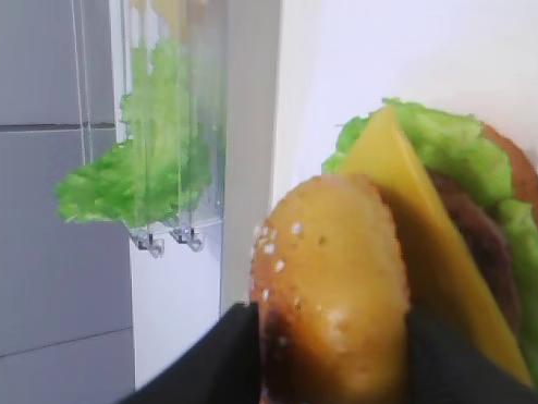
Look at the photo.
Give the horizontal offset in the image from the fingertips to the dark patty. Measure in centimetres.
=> 4.2cm to the right.
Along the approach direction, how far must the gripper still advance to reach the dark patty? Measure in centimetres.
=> Roughly 2.5cm.
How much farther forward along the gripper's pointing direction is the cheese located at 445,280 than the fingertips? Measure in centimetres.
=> Roughly 1.7cm.
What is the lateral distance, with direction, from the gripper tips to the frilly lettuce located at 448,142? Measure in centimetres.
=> 3.7cm to the right.
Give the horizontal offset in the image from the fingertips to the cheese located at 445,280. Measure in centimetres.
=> 3.0cm to the right.
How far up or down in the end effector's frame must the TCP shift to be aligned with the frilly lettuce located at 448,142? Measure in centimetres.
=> 3.9cm up.
